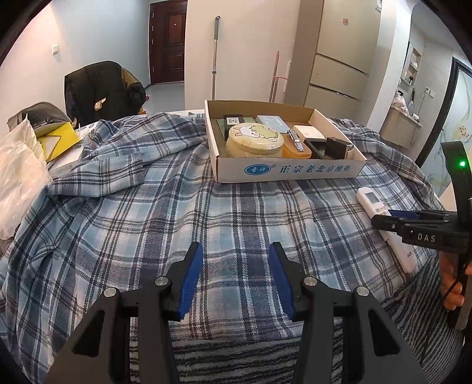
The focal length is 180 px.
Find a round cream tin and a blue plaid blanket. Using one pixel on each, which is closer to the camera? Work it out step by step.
Round cream tin: at (254, 139), depth ≈ 19.7 cm
Blue plaid blanket: at (147, 212), depth ≈ 17.7 cm
Depths: 17.7 < 19.7
Closer to the camera: blue plaid blanket
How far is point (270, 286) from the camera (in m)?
0.139
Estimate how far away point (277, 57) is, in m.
1.036
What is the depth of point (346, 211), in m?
0.206
